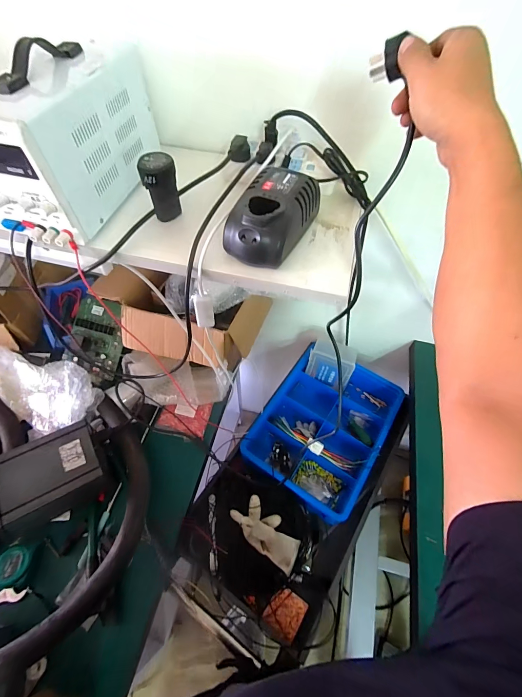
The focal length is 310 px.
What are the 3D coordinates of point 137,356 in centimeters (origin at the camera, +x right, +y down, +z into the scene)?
(-30.2, 1.9, 76.7)

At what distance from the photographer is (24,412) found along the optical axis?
0.727 metres

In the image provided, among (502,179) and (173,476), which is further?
(173,476)

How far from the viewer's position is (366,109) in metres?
0.460

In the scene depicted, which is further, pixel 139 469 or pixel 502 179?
pixel 139 469

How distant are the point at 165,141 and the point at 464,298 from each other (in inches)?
22.73

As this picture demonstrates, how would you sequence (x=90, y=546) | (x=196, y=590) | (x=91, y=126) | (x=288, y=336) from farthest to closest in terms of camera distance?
1. (x=288, y=336)
2. (x=196, y=590)
3. (x=90, y=546)
4. (x=91, y=126)

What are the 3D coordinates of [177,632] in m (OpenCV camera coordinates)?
(-0.334, 1.136, 1.255)

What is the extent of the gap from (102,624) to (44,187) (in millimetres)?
685

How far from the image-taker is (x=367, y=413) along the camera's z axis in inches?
35.31

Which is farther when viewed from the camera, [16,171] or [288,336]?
[288,336]

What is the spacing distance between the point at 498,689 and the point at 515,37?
1.601m

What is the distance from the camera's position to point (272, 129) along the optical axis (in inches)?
19.72

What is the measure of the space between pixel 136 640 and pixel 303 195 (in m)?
0.767

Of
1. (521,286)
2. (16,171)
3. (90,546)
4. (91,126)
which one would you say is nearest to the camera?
(521,286)

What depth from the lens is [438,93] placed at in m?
0.264

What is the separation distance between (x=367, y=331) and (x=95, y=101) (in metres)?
0.748

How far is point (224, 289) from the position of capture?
673mm

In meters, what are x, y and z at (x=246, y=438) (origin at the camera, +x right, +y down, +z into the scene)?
(-0.037, 0.232, 0.813)

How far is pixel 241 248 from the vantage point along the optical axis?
1.308ft

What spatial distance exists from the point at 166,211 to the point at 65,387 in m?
0.471

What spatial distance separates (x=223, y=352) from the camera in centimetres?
70.4

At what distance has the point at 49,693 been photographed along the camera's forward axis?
1.583 ft
